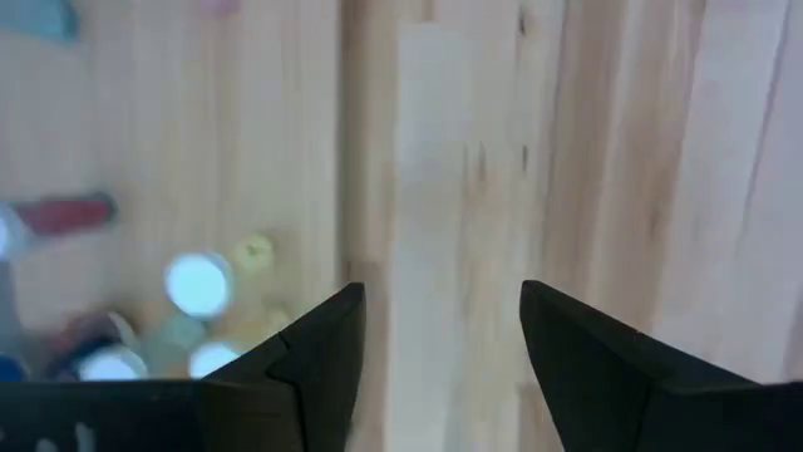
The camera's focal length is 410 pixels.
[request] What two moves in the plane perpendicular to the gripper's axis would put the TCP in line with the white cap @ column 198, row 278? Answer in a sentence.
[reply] You'd move 0.096 m left and 0.021 m down.
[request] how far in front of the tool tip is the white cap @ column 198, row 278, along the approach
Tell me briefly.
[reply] Looks like 0.054 m.
